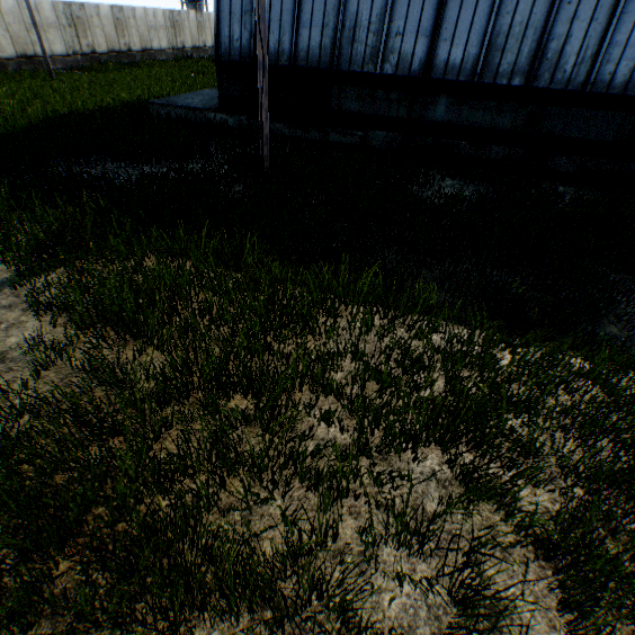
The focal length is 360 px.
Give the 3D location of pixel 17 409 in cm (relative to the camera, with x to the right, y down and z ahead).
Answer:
(-298, 91, 351)

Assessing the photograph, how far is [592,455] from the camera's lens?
3683mm

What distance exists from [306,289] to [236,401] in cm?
195

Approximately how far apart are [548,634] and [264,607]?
2.05 metres

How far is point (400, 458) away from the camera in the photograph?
3.57 m

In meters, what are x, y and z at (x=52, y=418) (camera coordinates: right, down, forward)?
(-2.55, 0.96, 3.41)

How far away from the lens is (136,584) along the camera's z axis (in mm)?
2628

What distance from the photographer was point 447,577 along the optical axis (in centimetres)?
289

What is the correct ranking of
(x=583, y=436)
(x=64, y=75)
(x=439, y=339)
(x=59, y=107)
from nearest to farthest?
(x=583, y=436)
(x=439, y=339)
(x=59, y=107)
(x=64, y=75)

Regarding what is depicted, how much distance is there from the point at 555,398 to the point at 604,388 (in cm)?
88

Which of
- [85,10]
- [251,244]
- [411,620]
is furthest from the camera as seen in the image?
[85,10]

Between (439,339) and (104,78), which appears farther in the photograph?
(104,78)

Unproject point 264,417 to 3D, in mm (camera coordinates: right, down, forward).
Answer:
(-548, 1006, 3660)

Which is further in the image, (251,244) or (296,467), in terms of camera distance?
(251,244)

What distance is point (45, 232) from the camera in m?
6.05

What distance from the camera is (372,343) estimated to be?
16.0ft

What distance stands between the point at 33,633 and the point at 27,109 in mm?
17475

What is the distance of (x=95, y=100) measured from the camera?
14642 mm

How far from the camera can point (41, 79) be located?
17.7 metres

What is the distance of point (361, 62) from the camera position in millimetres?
11194

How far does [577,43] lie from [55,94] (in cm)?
1936

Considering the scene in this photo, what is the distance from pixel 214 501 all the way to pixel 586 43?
1361 cm

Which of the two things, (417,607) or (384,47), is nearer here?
(417,607)
